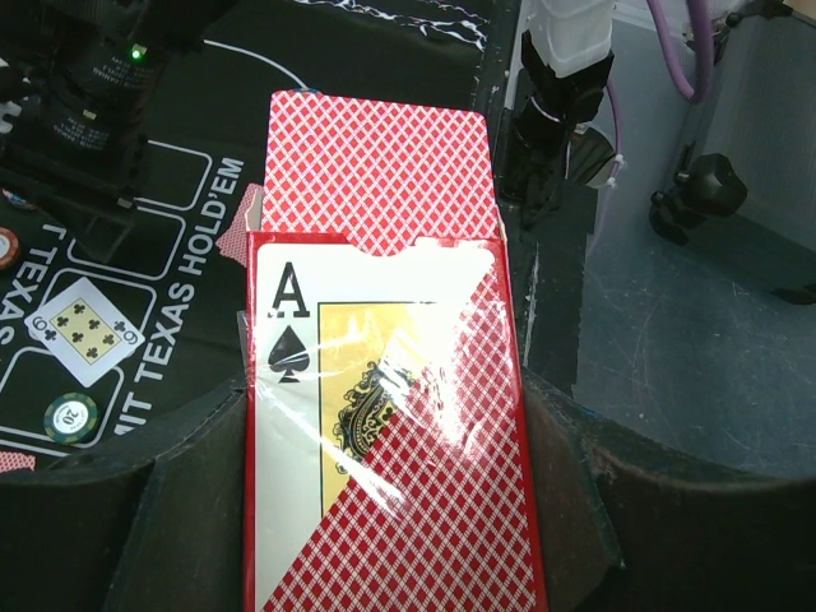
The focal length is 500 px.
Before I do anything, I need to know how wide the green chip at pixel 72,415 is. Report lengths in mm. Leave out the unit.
40

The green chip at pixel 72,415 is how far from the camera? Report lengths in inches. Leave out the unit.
15.9

